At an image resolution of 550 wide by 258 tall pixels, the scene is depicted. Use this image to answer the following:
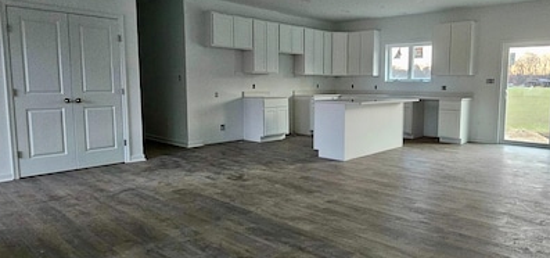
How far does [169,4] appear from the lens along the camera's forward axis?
726 cm

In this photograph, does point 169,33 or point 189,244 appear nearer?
point 189,244

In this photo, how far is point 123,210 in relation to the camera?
384cm

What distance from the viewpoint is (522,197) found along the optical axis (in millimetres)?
3709

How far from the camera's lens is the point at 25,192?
4.60m

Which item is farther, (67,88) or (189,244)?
(67,88)

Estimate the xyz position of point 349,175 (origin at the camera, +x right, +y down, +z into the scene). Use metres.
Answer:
(0.97, 0.59, 4.87)

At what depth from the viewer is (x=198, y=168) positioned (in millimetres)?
5529

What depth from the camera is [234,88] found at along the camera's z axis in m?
7.87

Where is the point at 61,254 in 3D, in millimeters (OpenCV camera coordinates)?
(-1430, 856, 2942)

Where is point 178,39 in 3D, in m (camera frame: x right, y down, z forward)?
(-1.66, -1.58, 7.17)

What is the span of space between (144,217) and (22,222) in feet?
3.15

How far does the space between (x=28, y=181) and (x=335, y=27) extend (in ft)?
23.6

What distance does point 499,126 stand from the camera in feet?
23.0

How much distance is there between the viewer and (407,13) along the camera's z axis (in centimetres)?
803

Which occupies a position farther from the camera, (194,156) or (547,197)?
(194,156)

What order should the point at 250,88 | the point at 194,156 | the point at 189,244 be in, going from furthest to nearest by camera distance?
1. the point at 250,88
2. the point at 194,156
3. the point at 189,244

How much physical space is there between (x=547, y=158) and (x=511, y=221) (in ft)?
11.0

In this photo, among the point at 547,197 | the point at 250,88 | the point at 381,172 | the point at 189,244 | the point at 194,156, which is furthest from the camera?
the point at 250,88

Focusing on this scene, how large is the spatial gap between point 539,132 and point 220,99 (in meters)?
5.99

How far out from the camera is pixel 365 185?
14.4 feet

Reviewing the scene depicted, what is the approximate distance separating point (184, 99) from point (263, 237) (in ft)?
15.0

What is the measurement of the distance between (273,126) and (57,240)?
4.95m
